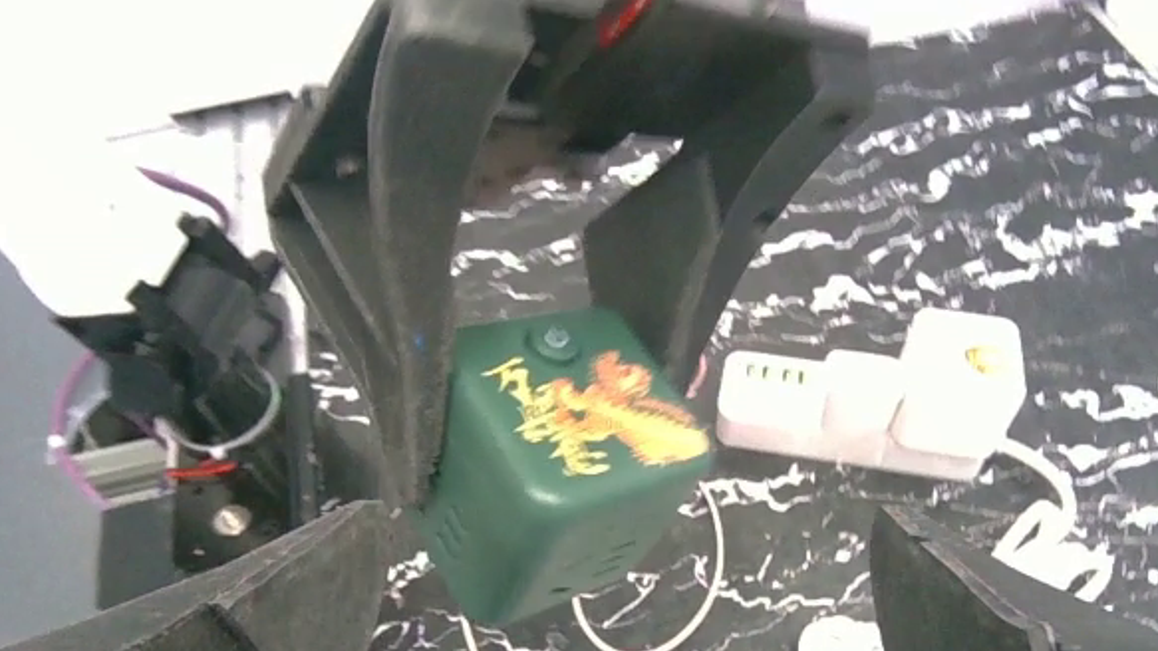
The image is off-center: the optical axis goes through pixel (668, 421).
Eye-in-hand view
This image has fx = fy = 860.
With the camera at the origin and axes x forward, y left, z up, what are the coordinates of the dark green adapter in m?
[0.192, 0.020, -0.008]
Using a camera-centered coordinate system with x forward, y left, z up, where is the white power strip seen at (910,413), in m?
[0.462, -0.130, 0.004]
